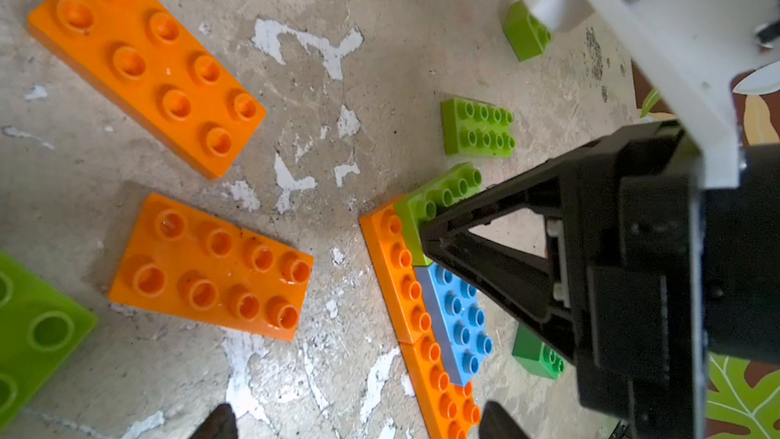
If we keep only the pixel columns to the right of the blue brick located at (463, 339)'s center, is the orange brick located at (203, 270)'s center kept?
(1) no (2) yes
Answer: 1
If the orange brick located at (203, 270) were pushed directly away from the centre of the photo, which way would it move in the image, left or right?
(1) right (2) left
Answer: 2
Which has less clearance from the photo's bottom edge, the blue brick located at (463, 339) or the orange brick located at (203, 270)?
(1) the blue brick (2) the orange brick
Answer: 1
Suppose the blue brick located at (463, 339) and the orange brick located at (203, 270) were shifted, keeping their distances from the camera, so it looked straight through both. Which would be in front, the orange brick located at (203, 270) or the blue brick located at (463, 339)?
(1) the orange brick (2) the blue brick
Answer: 1
In a depth map coloured red for near and blue for far, would the orange brick located at (203, 270) be bluer than the blue brick located at (463, 339)?
(1) yes (2) no
Answer: 2
A graduated filter darkens the photo progressively toward its bottom edge. Which of the orange brick located at (203, 270) or the blue brick located at (463, 339) gets darkened more?
(1) the blue brick (2) the orange brick
Answer: 1
